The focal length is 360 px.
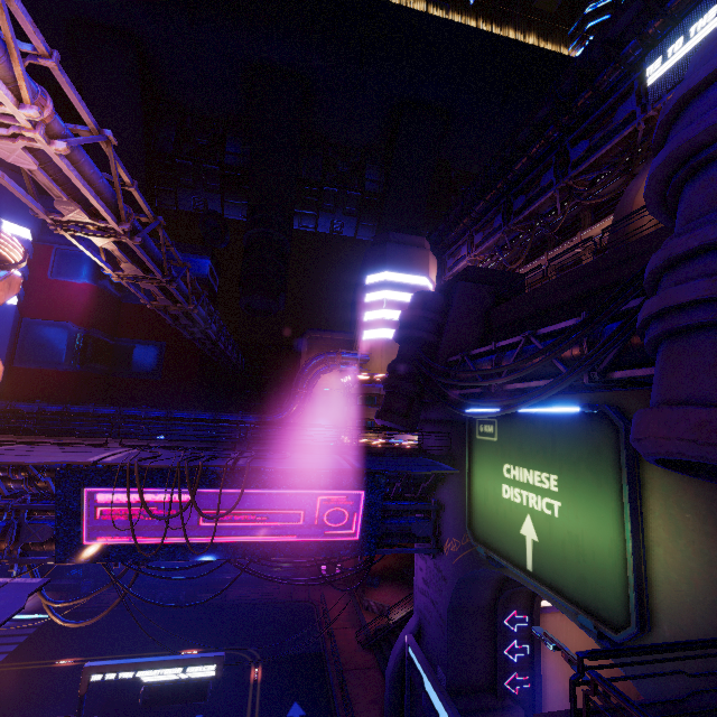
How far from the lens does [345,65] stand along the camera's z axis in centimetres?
5625

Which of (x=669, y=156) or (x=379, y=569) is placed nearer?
(x=669, y=156)

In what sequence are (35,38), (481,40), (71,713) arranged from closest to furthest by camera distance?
1. (35,38)
2. (71,713)
3. (481,40)

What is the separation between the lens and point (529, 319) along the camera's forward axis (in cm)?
1756

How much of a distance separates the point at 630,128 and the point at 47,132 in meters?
34.4

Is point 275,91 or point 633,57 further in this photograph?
point 275,91

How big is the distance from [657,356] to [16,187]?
16901 millimetres

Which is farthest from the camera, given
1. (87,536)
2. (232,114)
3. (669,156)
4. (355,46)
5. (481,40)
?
(232,114)

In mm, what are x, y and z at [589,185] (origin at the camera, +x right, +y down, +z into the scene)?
(21295, -15933, 33000)

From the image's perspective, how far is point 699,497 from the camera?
784 cm

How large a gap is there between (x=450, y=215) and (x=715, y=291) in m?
50.1

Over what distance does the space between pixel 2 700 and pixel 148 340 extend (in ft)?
121

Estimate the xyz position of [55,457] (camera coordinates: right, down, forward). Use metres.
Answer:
(-9.87, 3.23, 11.67)

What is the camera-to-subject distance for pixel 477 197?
43469mm

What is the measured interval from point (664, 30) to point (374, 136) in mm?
52084

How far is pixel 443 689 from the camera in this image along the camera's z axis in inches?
552

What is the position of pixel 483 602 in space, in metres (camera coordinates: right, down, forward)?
(6.38, 12.44, 18.30)

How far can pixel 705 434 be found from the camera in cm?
491

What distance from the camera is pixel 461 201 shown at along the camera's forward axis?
47656 millimetres

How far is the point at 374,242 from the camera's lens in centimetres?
4903

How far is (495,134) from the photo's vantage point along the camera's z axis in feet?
221

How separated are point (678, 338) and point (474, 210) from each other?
153ft

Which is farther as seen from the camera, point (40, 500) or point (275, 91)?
point (275, 91)
